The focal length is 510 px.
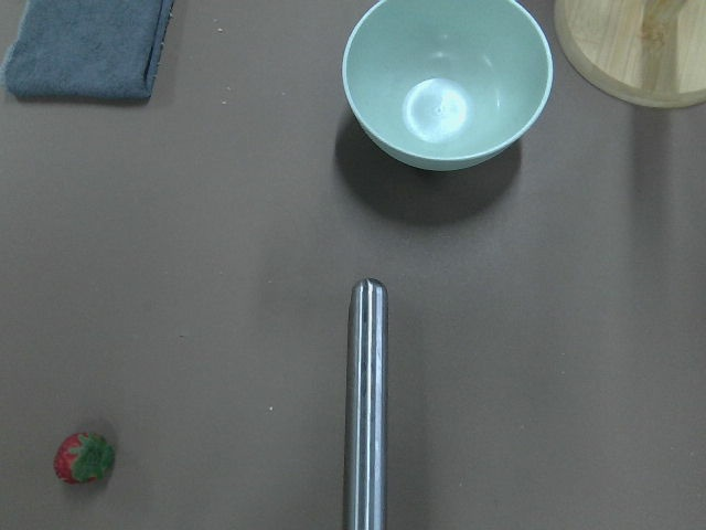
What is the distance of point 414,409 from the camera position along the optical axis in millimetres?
330

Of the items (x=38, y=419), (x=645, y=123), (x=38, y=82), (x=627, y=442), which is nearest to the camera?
(x=627, y=442)

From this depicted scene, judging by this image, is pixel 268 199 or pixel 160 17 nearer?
pixel 268 199

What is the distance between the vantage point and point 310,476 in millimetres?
324

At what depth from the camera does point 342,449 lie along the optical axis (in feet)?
1.074

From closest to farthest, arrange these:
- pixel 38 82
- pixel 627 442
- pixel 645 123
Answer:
pixel 627 442
pixel 645 123
pixel 38 82

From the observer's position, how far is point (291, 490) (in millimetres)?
323

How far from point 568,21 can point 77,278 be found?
0.410m

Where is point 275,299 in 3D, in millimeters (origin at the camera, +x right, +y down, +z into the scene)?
(-55, 25, 355)

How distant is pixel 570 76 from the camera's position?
15.07 inches

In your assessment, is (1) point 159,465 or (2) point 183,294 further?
(2) point 183,294

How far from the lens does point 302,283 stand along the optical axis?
357 millimetres

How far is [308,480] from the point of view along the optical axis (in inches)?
12.75

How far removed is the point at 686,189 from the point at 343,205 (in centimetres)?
24.0

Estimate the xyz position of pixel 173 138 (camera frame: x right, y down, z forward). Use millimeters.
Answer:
(-139, -96, 393)

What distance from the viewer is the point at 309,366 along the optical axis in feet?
1.123

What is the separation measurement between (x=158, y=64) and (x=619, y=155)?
0.360 metres

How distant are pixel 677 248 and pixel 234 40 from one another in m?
0.365

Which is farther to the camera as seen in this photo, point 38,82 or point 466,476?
point 38,82

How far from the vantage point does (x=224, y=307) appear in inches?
14.04

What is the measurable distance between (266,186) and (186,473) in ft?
0.667

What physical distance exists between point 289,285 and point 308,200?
64 millimetres

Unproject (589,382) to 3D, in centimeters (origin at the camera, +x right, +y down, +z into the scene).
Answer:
(15.1, 7.6, 32.7)
